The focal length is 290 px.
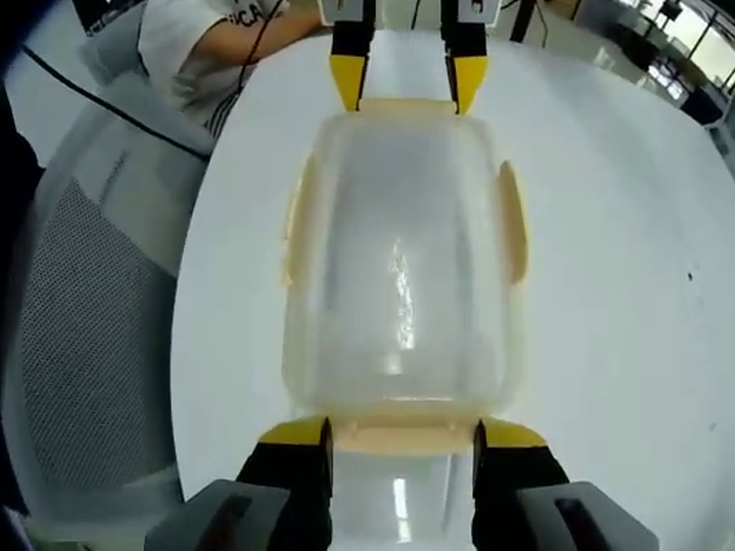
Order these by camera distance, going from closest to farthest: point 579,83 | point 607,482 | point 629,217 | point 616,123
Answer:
point 607,482
point 629,217
point 616,123
point 579,83

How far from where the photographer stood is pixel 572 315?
0.665 ft

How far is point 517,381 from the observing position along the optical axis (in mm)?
187

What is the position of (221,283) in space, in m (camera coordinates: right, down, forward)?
(-0.130, 0.006, 0.238)

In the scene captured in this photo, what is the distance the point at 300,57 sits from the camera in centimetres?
37.3

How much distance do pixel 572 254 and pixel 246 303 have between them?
0.292 meters

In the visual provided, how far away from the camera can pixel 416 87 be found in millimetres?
315

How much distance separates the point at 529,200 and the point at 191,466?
39.9cm

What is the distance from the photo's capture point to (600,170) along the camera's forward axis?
25.7 centimetres

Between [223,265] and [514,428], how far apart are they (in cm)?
25.2

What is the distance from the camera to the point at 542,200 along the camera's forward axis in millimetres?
244

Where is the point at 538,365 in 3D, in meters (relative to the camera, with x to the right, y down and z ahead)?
(0.132, 0.069, 0.192)

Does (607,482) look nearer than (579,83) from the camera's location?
Yes

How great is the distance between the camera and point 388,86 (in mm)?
318

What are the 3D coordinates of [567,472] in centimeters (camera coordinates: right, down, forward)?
(15.9, 16.1, 15.6)

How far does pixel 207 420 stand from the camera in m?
0.197

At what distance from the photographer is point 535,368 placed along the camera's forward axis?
192mm

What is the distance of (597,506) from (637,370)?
24.6 centimetres

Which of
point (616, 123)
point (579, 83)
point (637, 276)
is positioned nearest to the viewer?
point (637, 276)

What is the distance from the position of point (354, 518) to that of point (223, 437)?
122mm

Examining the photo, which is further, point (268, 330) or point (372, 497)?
point (268, 330)

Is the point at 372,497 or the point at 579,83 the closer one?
the point at 372,497

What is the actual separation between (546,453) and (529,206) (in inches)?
9.29
